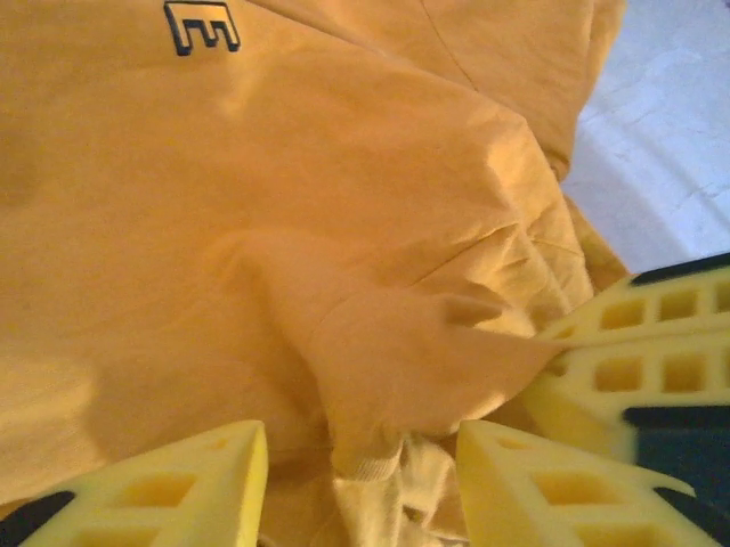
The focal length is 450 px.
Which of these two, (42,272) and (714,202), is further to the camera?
(714,202)

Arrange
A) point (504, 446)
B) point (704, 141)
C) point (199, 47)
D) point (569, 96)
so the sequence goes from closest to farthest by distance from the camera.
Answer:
point (504, 446)
point (199, 47)
point (569, 96)
point (704, 141)

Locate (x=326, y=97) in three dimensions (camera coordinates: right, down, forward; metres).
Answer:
(-0.012, -0.070, 0.175)

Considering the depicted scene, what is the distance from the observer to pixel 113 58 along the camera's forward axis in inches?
5.86

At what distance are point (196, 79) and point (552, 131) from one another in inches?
7.63

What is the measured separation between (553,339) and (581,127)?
0.743 ft

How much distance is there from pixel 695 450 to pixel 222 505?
81 mm

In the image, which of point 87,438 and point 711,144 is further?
point 711,144

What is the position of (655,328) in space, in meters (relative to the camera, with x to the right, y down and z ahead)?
(0.067, 0.012, 0.100)

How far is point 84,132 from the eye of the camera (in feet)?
0.48

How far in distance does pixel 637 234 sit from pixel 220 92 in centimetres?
26.0

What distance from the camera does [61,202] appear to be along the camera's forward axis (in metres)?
0.14

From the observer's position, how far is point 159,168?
0.506ft

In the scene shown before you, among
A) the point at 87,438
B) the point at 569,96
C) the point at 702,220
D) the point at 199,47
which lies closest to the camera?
the point at 87,438

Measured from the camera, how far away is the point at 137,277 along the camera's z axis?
0.15 meters

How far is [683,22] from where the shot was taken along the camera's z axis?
38.0cm

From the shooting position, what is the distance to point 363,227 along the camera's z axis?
16.1 cm

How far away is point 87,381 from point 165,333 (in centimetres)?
2.6

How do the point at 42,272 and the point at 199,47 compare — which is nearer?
the point at 42,272

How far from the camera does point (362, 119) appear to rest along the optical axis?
177 mm

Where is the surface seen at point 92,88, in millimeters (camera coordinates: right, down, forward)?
(-88, -62, 146)

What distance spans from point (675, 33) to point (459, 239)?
14.44 inches

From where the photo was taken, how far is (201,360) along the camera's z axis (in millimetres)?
144
